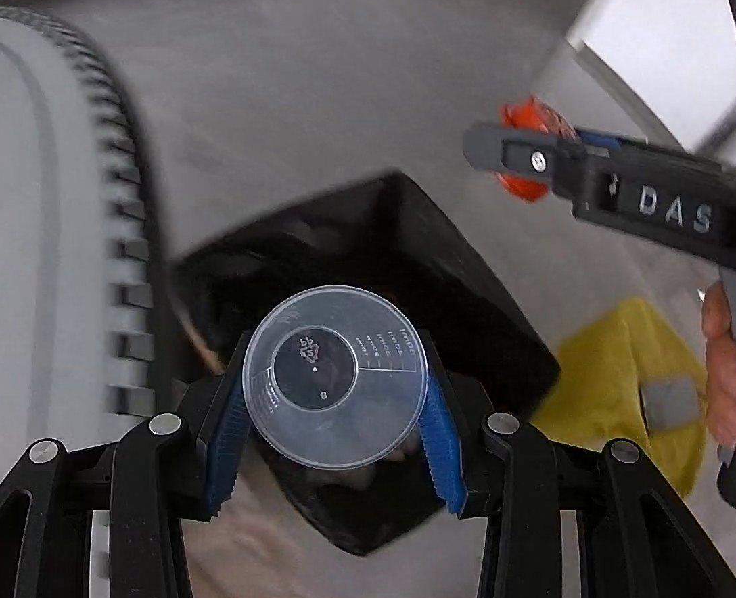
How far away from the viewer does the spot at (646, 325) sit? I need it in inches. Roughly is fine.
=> Roughly 20 in from the viewpoint.
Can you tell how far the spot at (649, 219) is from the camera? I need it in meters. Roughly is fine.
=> Around 0.08 m.
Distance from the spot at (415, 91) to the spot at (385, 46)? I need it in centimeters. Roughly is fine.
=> My estimate is 22 cm.
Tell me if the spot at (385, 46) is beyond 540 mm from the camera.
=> yes
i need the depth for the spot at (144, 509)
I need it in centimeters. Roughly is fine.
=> It's 5 cm away.
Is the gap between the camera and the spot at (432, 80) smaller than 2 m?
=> yes
